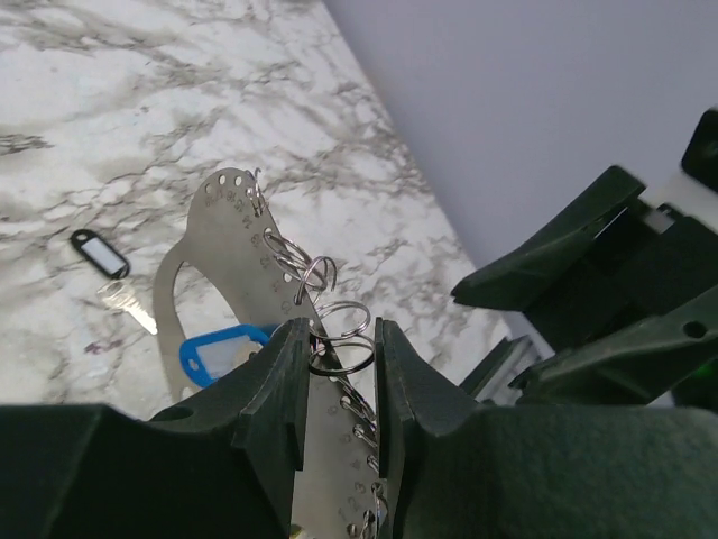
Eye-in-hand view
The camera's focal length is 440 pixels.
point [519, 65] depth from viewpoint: 66.8 cm
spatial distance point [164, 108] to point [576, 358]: 43.9 cm
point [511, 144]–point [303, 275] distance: 63.7 cm
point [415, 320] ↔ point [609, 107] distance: 40.9 cm
